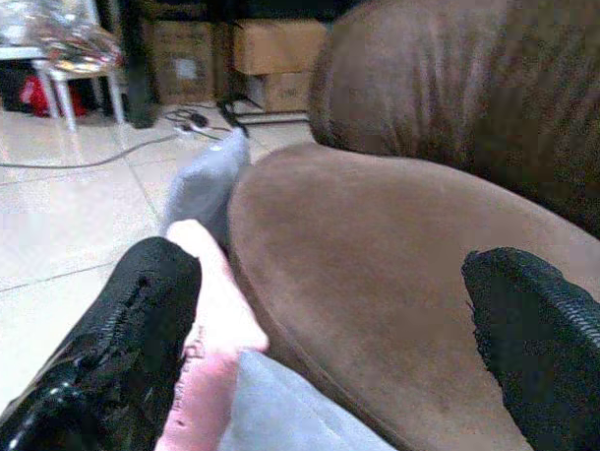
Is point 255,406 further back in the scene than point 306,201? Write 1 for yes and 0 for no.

0

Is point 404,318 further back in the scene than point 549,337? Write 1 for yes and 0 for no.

1

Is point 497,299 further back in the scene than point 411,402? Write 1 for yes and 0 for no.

0

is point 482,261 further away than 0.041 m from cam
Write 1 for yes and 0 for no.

1

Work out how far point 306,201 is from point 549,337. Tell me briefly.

It comes to 0.508 m.

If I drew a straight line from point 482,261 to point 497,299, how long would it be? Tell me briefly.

About 0.010 m apart.

